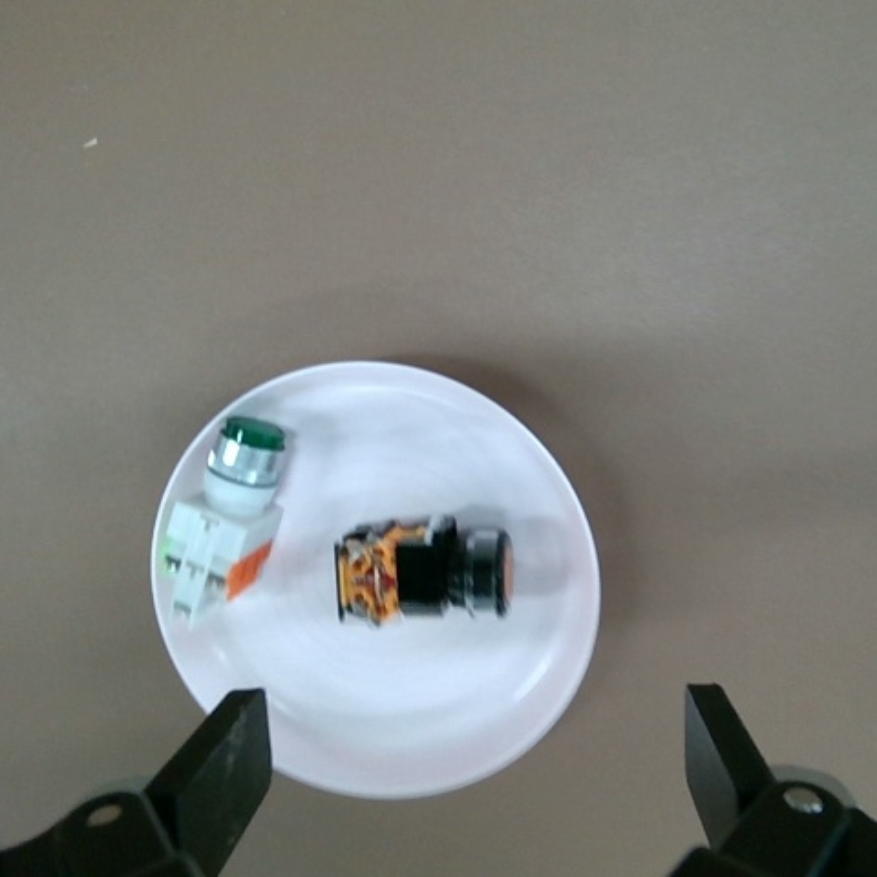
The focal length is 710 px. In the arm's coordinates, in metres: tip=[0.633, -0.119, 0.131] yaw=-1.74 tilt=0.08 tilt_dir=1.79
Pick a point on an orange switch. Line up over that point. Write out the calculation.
Orange switch: pixel (422, 569)
Where the gripper would land: (515, 548)
Offset right in the image ≈ -0.035 m
Offset up in the image ≈ -0.004 m
Image right, in the arm's axes = (cos(yaw), sin(yaw)) = (cos(-1.74), sin(-1.74)) = (-0.168, -0.986)
Image up, in the arm's axes = (-sin(yaw), cos(yaw)) = (0.986, -0.168)
Move = offset right × image right + offset up × image up = -0.035 × (-0.168, -0.986) + (-0.004) × (0.986, -0.168) = (0.002, 0.035) m
Target = tip + move = (0.633, -0.119) + (0.002, 0.035) = (0.635, -0.084) m
Distance to move = √(0.002² + 0.035²) = 0.035 m
Lined up already (within 0.02 m)? 0.035 ≥ 0.02, so no
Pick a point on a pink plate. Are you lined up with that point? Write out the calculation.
Pink plate: pixel (393, 731)
Where the gripper would land: (515, 548)
Offset right in the image ≈ -0.057 m
Offset up in the image ≈ -0.089 m
Image right, in the arm's axes = (cos(yaw), sin(yaw)) = (cos(-1.74), sin(-1.74)) = (-0.168, -0.986)
Image up, in the arm's axes = (-sin(yaw), cos(yaw)) = (0.986, -0.168)
Move = offset right × image right + offset up × image up = -0.057 × (-0.168, -0.986) + (-0.089) × (0.986, -0.168) = (-0.078, 0.071) m
Target = tip + move = (0.633, -0.119) + (-0.078, 0.071) = (0.555, -0.048) m
Distance to move = √((-0.078)² + 0.071²) = 0.105 m
Lined up (within 0.02 m)? 0.105 ≥ 0.02, so no
